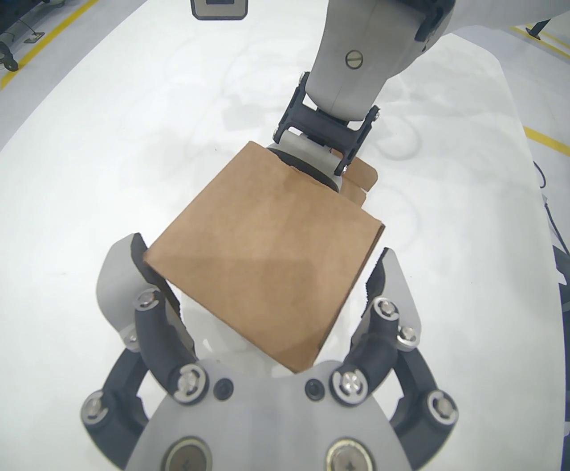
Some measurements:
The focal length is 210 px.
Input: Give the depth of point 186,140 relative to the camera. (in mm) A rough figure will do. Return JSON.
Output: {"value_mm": 206}
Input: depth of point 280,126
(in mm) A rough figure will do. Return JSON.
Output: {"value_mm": 130}
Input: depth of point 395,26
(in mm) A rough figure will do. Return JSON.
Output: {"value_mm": 73}
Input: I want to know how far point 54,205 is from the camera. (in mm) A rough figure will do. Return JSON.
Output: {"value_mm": 173}
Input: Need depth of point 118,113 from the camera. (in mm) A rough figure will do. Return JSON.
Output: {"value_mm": 210}
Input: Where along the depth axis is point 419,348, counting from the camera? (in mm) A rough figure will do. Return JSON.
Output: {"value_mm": 162}
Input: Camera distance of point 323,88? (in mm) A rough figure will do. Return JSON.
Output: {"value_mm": 110}
